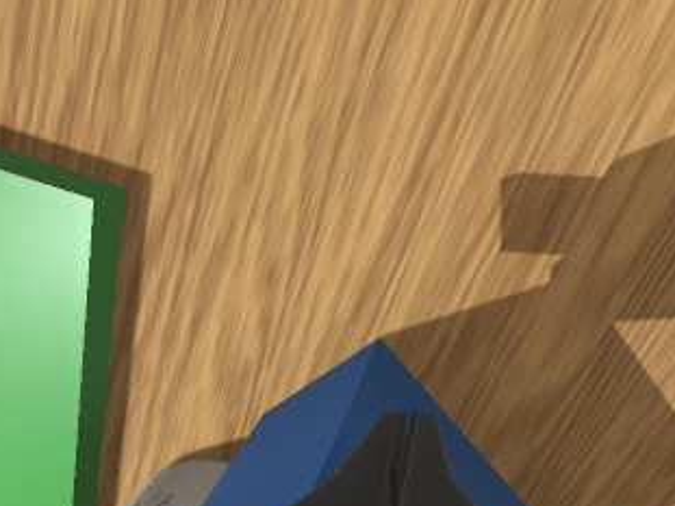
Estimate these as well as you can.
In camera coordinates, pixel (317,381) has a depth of 168 mm.
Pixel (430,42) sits 131 mm from the camera.
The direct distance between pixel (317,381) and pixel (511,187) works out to 78 mm.
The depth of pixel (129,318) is 181 mm.
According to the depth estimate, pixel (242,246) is 163 mm from the camera.
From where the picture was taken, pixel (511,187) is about 136 mm away.
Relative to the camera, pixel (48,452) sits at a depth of 204 mm.
